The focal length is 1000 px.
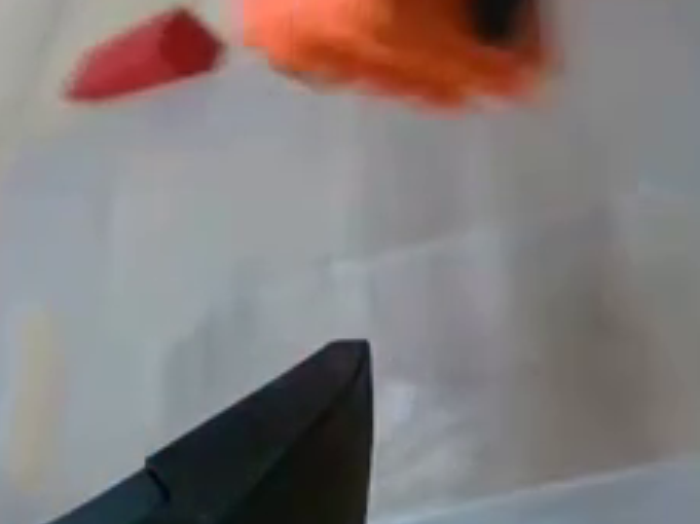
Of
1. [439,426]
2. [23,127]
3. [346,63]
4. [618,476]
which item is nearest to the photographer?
[346,63]

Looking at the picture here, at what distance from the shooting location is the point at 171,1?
1.481 feet

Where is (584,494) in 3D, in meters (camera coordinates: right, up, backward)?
(0.061, -0.060, -0.256)

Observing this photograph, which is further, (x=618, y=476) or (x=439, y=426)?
(x=439, y=426)

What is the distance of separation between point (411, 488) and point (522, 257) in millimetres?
81

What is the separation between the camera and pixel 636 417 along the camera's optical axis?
264 millimetres

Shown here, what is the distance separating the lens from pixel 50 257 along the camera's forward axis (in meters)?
0.371

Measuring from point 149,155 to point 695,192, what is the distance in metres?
0.203

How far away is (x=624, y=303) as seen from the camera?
287 millimetres

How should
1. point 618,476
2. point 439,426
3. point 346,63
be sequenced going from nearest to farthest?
point 346,63, point 618,476, point 439,426

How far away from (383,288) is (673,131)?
0.110 metres

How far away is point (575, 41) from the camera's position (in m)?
0.362

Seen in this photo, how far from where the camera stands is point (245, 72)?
405mm

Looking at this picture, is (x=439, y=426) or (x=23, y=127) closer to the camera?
(x=439, y=426)

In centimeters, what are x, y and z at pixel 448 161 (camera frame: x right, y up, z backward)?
(3.5, 3.5, -34.3)

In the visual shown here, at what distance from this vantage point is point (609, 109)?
13.21 inches

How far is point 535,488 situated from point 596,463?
0.018m

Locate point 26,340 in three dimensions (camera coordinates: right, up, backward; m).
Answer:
(-0.105, -0.025, -0.349)

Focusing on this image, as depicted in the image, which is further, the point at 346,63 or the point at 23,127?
the point at 23,127

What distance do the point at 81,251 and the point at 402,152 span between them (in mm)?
118

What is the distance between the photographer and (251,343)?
320 millimetres

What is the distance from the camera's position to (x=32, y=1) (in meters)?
0.482

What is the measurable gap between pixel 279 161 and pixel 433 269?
0.082 m
